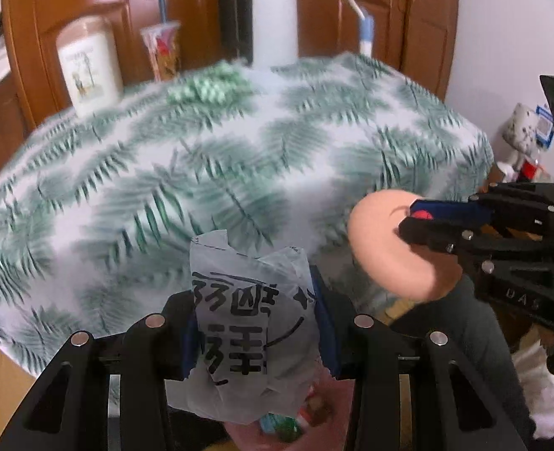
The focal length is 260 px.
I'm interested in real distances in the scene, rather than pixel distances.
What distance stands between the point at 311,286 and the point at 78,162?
29.8cm

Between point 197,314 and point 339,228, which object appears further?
point 339,228

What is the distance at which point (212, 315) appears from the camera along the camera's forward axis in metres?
0.084

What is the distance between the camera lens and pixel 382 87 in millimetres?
413

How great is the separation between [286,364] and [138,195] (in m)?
0.173

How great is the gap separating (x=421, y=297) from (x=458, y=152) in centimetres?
24.6

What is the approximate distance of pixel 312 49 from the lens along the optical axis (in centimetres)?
59.4

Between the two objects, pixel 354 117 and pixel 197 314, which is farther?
pixel 354 117

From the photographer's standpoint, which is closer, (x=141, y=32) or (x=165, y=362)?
(x=165, y=362)

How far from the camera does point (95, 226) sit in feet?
0.546

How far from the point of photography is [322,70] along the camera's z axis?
48.0 centimetres

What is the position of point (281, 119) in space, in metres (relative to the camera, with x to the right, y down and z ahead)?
(0.007, -0.125, 0.287)

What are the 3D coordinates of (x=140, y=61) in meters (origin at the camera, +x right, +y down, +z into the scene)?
(-0.303, -0.370, 0.437)

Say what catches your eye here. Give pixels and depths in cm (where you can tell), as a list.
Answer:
- white canister (89, 63): 28.9 cm
- pink bin (282, 445)
- fern-print cloth (176, 172): 21.2 cm
- patterned cup (163, 47): 38.1 cm
- lid (378, 240): 14.2 cm
- white kettle (273, 17): 39.3 cm

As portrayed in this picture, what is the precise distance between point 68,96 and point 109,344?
0.650 meters

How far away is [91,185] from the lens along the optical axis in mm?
202

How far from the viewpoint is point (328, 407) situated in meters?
0.614

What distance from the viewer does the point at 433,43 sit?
0.702m
